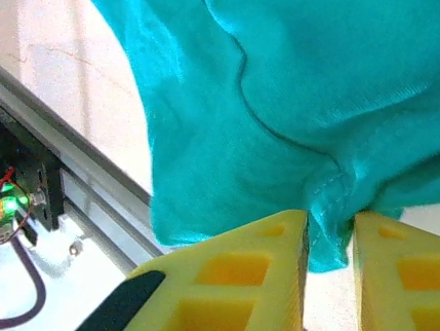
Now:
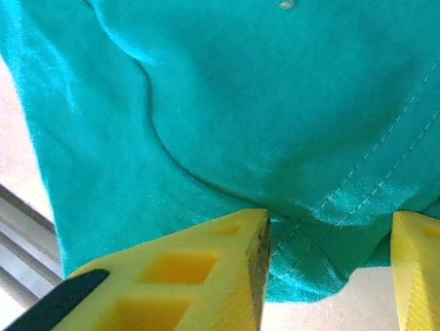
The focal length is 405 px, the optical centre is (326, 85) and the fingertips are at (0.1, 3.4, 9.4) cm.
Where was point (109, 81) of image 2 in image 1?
[210, 57]
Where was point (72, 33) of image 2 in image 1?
[181, 16]
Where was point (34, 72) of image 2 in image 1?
[148, 53]
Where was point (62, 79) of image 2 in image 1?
[172, 56]
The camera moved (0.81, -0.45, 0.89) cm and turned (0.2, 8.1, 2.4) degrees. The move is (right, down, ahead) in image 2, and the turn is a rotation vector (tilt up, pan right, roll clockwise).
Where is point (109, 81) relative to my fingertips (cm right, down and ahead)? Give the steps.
Match in image 1: (210, 57)
Lens distortion: too large to triangulate
Depth ≈ 11.8 cm
Right of the camera = (x - centre x) * depth / focal length = (109 - 326) * 11.8 / 405 = -6.3 cm
Down from the camera = (y - centre y) * depth / focal length = (81 - 85) * 11.8 / 405 = -0.1 cm
From the fingertips = (right, down, depth) - fingertips = (-6.3, -0.1, 11.8) - (0.1, 3.4, 9.4) = (-6.4, -3.5, 2.4) cm
Would closing now pinch that exact spot? no
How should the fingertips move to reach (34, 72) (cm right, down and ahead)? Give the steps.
Match in image 1: (148, 53)
Lens distortion: too large to triangulate
Depth ≈ 13.1 cm
Right of the camera ≈ -9.6 cm
Down from the camera ≈ -0.4 cm
From the fingertips = (right, down, depth) - fingertips = (-9.6, -0.4, 13.1) - (0.1, 3.4, 9.4) = (-9.7, -3.8, 3.7) cm
Would closing now pinch that exact spot? no
